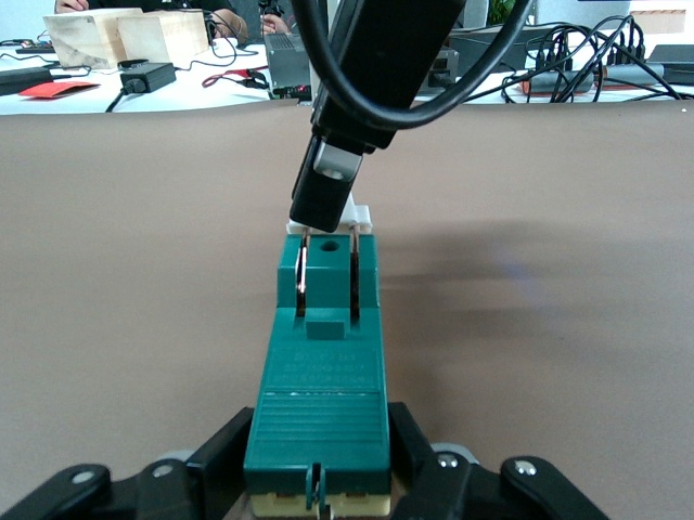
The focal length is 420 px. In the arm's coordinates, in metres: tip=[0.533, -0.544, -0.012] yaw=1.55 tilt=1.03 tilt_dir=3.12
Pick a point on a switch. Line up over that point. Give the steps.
Switch: at (320, 369)
Spot straight below the gripper: (324, 423)
Offset right in the image ≈ 0.001 m
Offset up in the image ≈ -0.001 m
Image right, in the arm's axes = (cos(yaw), sin(yaw)) = (cos(1.55), sin(1.55)) = (0.021, 1.000)
Image up, in the arm's axes = (-sin(yaw), cos(yaw)) = (-1.000, 0.021)
Move = offset right × image right + offset up × image up = 0.001 × (0.021, 1.000) + (-0.001) × (-1.000, 0.021) = (0.001, 0.001) m
New position = tip + move = (0.533, -0.544) + (0.001, 0.001) = (0.534, -0.543) m
Length of the move = √(0.001² + 0.001²) = 0.001 m
Lined up before moving (within 0.02 m)? 0.001 < 0.02, so yes
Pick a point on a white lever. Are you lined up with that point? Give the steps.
White lever: at (363, 220)
Spot straight below the gripper: (324, 423)
Offset right in the image ≈ 0.018 m
Offset up in the image ≈ 0.075 m
Image right, in the arm's axes = (cos(yaw), sin(yaw)) = (cos(1.55), sin(1.55)) = (0.021, 1.000)
Image up, in the arm's axes = (-sin(yaw), cos(yaw)) = (-1.000, 0.021)
Move = offset right × image right + offset up × image up = 0.018 × (0.021, 1.000) + 0.075 × (-1.000, 0.021) = (-0.075, 0.020) m
New position = tip + move = (0.533, -0.544) + (-0.075, 0.020) = (0.458, -0.524) m
Length of the move = √((-0.075)² + 0.020²) = 0.078 m
Lined up (within 0.02 m)? 0.078 ≥ 0.02, so no
